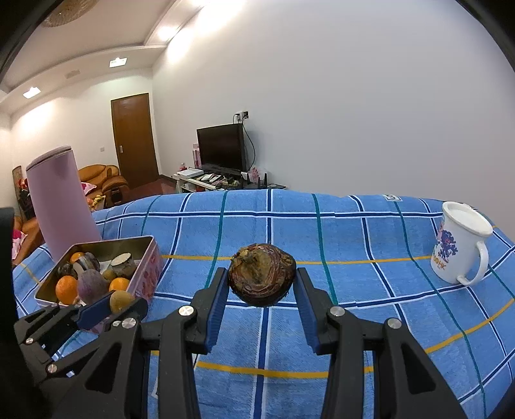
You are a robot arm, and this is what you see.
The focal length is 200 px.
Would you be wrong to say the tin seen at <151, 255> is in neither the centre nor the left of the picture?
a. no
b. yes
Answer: b. yes
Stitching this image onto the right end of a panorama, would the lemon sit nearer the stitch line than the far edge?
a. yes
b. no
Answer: a. yes
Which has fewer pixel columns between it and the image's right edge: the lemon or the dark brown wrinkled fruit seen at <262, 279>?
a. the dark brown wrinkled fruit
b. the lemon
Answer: a. the dark brown wrinkled fruit
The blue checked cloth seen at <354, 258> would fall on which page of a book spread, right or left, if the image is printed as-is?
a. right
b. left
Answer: a. right
